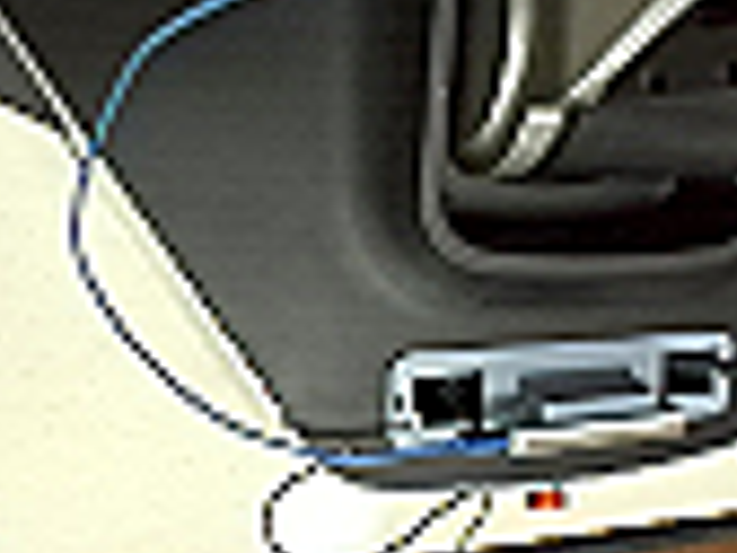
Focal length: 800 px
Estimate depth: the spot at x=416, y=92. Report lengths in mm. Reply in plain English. 367 millimetres.
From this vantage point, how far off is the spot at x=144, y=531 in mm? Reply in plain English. Estimated at 784 millimetres.
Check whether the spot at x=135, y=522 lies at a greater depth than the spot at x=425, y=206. Yes.
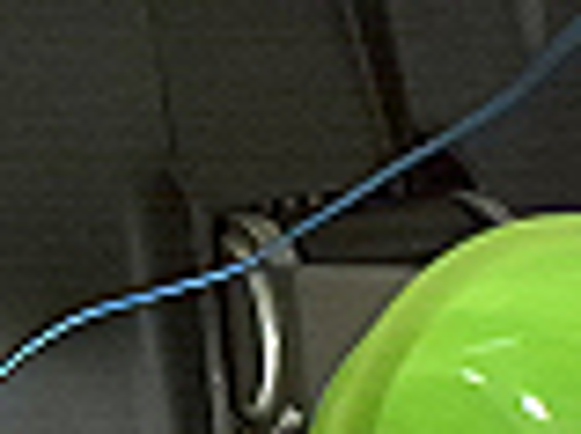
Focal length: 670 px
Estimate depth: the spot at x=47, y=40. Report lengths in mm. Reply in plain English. 405 millimetres.
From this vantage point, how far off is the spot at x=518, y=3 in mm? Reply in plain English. Estimated at 594 millimetres.
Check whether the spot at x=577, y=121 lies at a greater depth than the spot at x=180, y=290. Yes.
